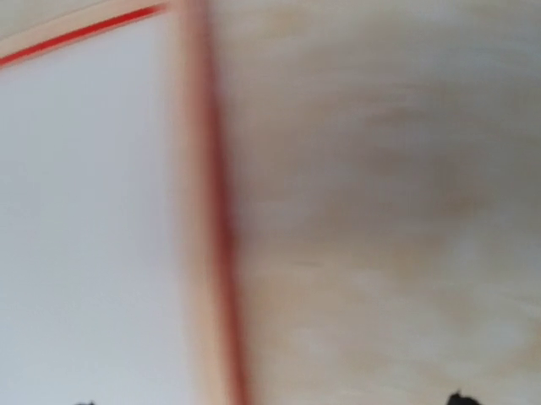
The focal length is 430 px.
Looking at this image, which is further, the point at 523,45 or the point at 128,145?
the point at 128,145

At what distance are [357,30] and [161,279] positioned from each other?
166mm

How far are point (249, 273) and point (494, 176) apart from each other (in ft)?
0.414

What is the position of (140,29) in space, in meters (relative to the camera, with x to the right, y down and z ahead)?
(-0.076, -0.105, 0.246)

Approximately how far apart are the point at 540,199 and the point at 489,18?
0.319 feet

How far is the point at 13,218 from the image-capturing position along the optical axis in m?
0.248

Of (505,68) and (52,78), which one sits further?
(52,78)

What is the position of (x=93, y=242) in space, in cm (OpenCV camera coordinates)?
(-9.7, 2.2, 23.1)

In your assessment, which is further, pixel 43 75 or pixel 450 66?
pixel 43 75

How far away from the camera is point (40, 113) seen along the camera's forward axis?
255 millimetres

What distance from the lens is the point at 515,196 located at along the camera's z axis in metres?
0.186

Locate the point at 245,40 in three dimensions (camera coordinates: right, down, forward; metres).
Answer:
(-0.011, -0.089, 0.229)

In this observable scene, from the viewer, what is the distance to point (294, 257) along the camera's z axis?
0.205m

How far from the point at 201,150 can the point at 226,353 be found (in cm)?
10.4

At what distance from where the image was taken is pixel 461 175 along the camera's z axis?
0.193 meters

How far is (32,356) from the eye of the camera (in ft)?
0.753

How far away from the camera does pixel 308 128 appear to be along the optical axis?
213mm

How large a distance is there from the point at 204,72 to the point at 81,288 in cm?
13.9

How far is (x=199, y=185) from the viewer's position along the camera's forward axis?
0.727 feet

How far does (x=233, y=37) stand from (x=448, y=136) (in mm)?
126

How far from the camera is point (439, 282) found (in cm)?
18.8
